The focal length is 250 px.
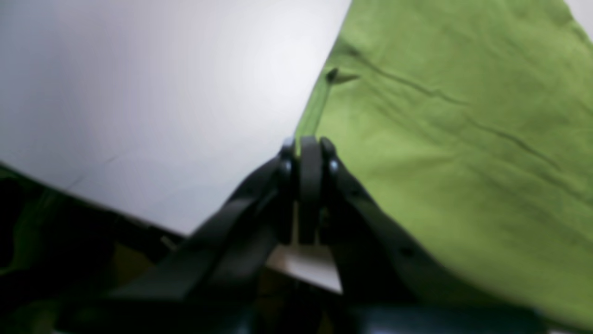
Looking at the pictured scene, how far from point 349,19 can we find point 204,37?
0.106m

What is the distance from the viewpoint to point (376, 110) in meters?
0.183

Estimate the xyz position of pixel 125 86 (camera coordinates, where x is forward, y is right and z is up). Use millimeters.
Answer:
(165, -116, 55)

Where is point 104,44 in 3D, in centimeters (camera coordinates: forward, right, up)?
(16.7, -13.3, 8.4)

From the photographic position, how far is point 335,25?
18.6cm

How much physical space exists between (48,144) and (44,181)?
2.3cm

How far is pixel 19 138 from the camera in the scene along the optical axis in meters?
0.154

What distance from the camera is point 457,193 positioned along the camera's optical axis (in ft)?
0.602

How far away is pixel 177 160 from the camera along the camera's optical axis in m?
0.162

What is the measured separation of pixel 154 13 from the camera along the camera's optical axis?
17.4cm

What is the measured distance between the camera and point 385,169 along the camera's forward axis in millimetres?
175

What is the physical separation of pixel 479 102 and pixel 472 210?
84mm

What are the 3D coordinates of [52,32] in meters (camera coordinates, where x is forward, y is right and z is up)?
(0.164, -0.166, 0.091)

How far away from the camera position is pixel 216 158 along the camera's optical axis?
0.165m

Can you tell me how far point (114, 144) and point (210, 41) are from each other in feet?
0.304

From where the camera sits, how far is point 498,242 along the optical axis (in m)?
0.182

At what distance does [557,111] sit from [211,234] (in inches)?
10.83

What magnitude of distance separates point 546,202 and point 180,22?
0.977 ft
